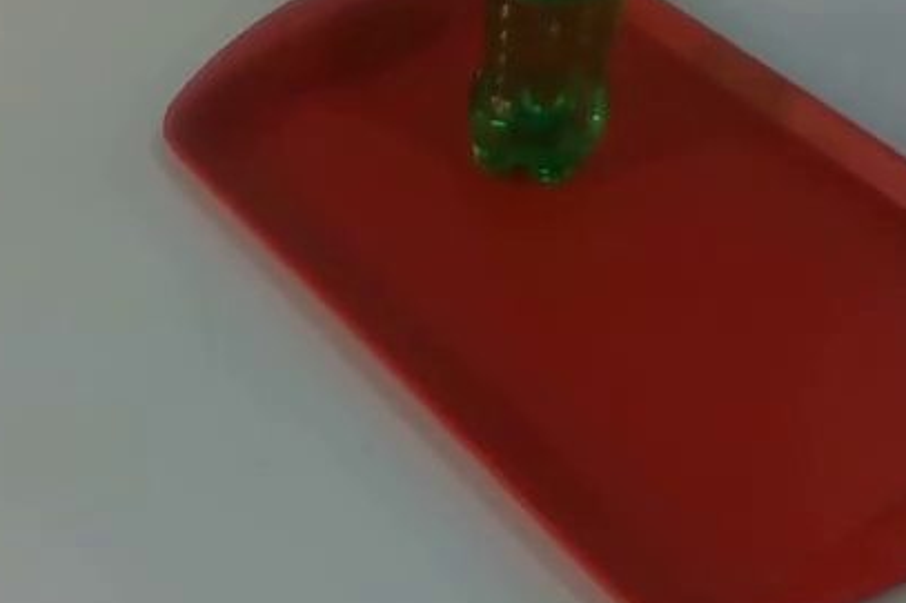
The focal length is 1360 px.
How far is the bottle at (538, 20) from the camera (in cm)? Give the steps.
True size ≈ 5.2 cm
Edge pixels: (487, 16), (615, 28)
Size in the image = √((615 − 487)² + (28 − 16)²) = 129 px
Depth = focal length × true size / size in the image = 1360 × 5.2 / 129 = 54.8 cm
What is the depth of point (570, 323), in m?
0.548
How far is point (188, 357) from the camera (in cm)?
53.6
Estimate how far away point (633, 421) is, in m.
0.515
